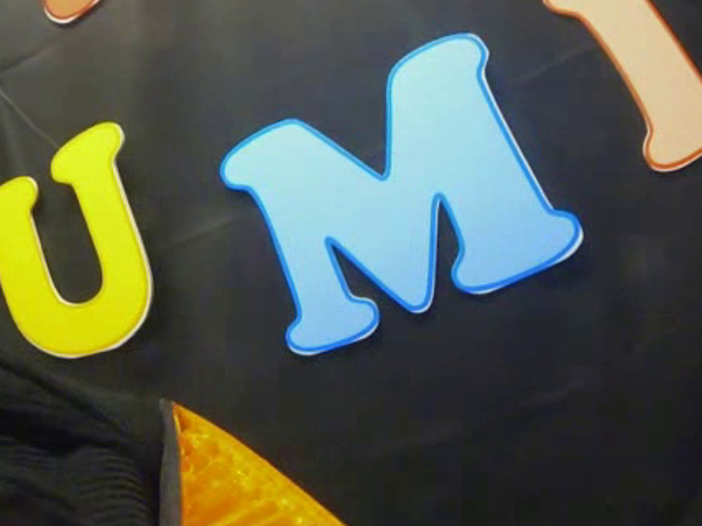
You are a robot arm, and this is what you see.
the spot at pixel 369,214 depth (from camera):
587 millimeters.
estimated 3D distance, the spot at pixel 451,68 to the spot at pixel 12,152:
640 millimeters.
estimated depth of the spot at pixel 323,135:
591 millimeters.
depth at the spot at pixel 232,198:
609 millimeters.
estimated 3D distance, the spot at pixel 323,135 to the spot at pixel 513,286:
293 millimeters.
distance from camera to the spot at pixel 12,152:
650 millimeters.
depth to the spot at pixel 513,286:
572 millimeters.
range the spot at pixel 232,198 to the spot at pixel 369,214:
165 millimeters.
